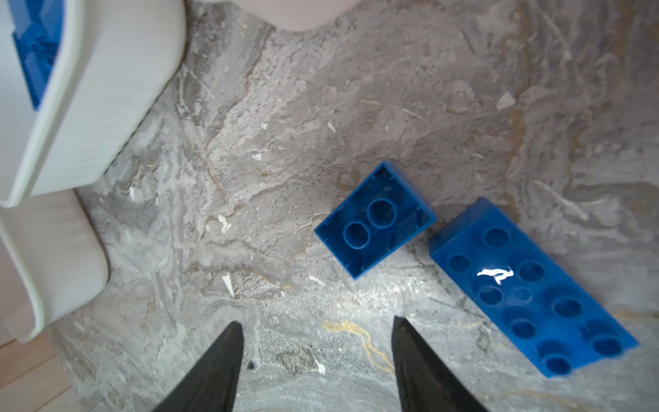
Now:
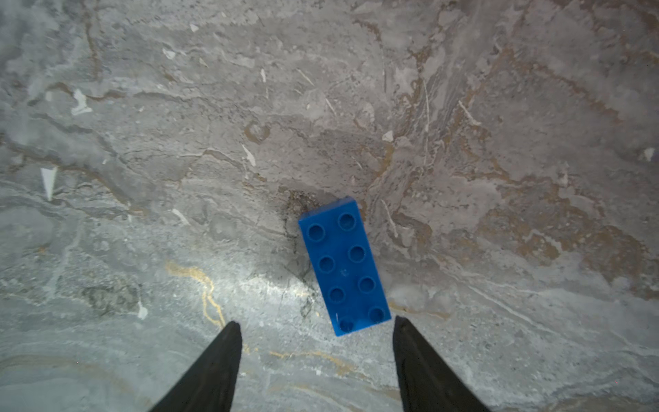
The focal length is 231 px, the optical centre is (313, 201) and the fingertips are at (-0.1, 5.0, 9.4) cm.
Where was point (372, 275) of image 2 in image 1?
[571, 294]
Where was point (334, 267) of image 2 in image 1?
[504, 296]
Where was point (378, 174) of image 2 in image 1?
[513, 152]
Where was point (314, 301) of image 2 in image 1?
[490, 331]
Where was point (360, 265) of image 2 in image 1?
[543, 285]
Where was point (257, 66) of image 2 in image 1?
[323, 122]
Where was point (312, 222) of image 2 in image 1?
[450, 253]
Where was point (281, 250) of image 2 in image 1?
[423, 284]
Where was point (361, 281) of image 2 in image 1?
[556, 305]
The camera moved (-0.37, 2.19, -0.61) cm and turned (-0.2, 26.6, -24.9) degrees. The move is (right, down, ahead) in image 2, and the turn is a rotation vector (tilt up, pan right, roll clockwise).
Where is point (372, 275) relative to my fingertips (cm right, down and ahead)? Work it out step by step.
In image 1: (571, 294)
Lens distortion: small
Without the rotation = (571, 294) rotated by (0.2, -26.6, 24.9) degrees = (365, 324)
Parallax in y = 324 - 275 = 49 px
Pixels from centre = 324 - 201 = 123 px
Depth = (focal length * move down - pixels from centre * move ahead) / parallax = (231 * 2.19 - 123 * (-0.61)) / 49 = (505.89 - (-75.03)) / 49 = 580.92 / 49 = 11.9 cm
Right of the camera ~ 3.1 cm
Down from the camera ~ 3.6 cm
From the fingertips = (right, down, depth) - fingertips = (3.1, 3.6, 11.9) - (-0.1, 5.0, 9.4) = (3.2, -1.4, 2.5) cm
Between the fingers? no
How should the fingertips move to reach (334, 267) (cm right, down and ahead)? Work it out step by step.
In image 1: (504, 296)
Lens distortion: small
Without the rotation = (504, 296) rotated by (0.2, -26.6, 24.9) degrees = (325, 316)
Parallax in y = 316 - 267 = 49 px
Pixels from centre = 316 - 201 = 115 px
Depth = (focal length * move down - pixels from centre * move ahead) / parallax = (231 * 2.19 - 115 * (-0.61)) / 49 = (505.89 - (-70.15)) / 49 = 576.04 / 49 = 11.8 cm
Right of the camera ~ 1.1 cm
Down from the camera ~ 3.2 cm
From the fingertips = (right, down, depth) - fingertips = (1.1, 3.2, 11.8) - (-0.1, 5.0, 9.4) = (1.2, -1.8, 2.4) cm
Between the fingers? no
